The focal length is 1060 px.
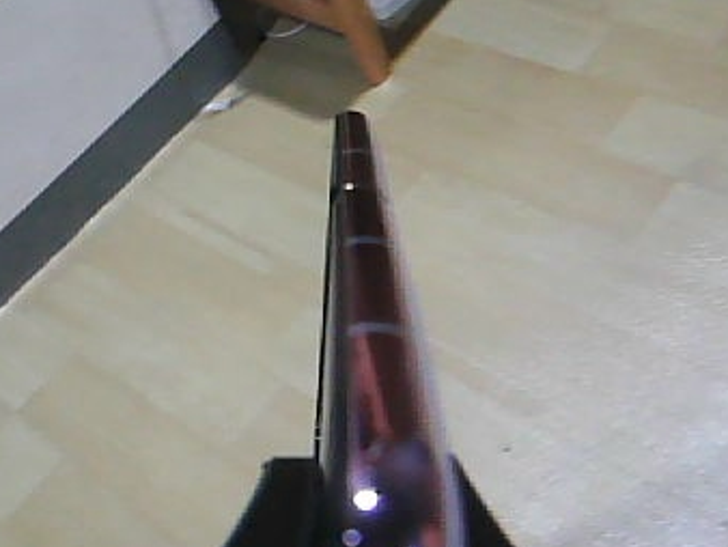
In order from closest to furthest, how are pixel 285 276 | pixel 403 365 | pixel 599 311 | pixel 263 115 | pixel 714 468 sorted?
pixel 403 365
pixel 714 468
pixel 599 311
pixel 285 276
pixel 263 115

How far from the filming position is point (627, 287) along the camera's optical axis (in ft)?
4.473

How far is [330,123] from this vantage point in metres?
1.718

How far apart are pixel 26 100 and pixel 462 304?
720 mm

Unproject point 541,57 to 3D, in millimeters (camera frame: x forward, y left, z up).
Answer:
(1666, -279, 340)

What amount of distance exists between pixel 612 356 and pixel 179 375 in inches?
23.52

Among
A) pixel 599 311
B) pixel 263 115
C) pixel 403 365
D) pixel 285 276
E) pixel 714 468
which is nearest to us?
pixel 403 365

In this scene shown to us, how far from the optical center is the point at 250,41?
186.8 centimetres

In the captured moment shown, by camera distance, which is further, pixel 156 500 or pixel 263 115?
pixel 263 115

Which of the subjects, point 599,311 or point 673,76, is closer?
point 599,311

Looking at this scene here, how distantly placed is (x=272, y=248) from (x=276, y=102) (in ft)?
1.063

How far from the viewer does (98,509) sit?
1400mm

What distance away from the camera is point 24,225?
166.3cm

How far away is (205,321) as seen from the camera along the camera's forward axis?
1545 mm

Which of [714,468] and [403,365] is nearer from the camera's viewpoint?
[403,365]

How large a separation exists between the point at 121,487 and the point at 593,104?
86.5cm

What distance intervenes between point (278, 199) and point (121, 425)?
16.68 inches

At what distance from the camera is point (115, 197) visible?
1.770 metres

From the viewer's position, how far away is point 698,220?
1.392 meters

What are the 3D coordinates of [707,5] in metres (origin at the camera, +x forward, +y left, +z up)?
(1.625, -0.524, 0.409)

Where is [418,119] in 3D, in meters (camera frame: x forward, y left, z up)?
(1.663, -0.087, 0.242)

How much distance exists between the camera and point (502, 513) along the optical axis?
122.7 cm

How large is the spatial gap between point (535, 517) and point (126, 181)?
3.040 ft
